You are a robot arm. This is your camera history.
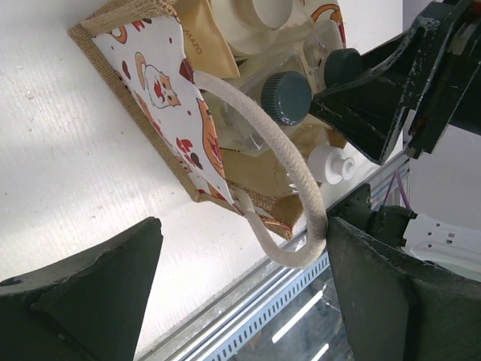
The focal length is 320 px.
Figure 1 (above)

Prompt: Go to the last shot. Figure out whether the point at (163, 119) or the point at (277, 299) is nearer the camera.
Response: The point at (163, 119), I think.

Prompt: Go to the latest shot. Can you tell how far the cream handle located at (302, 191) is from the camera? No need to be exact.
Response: 139 mm, roughly.

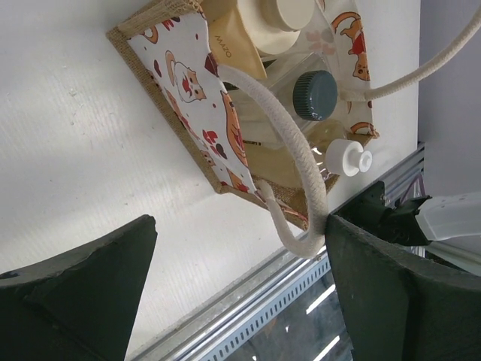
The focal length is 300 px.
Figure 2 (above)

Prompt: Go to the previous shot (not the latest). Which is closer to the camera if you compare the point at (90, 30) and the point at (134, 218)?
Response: Looks like the point at (90, 30).

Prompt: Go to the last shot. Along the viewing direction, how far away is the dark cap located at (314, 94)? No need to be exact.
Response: I'd say 202 mm.

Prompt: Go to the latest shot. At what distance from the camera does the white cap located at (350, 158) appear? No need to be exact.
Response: It's roughly 241 mm from the lens.

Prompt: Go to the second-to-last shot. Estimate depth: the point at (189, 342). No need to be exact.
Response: About 427 mm from the camera.

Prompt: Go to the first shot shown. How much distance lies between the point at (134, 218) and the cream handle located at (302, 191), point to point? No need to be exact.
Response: That's roughly 248 mm.

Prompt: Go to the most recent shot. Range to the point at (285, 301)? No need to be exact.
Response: Approximately 530 mm.

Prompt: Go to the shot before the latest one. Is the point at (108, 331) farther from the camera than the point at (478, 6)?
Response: No

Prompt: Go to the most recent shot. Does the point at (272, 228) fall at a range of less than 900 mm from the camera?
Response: Yes

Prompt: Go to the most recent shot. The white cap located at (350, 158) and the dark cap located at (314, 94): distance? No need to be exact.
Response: Roughly 69 mm.

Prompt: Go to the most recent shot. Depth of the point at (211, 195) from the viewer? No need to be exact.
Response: 383 mm, roughly.

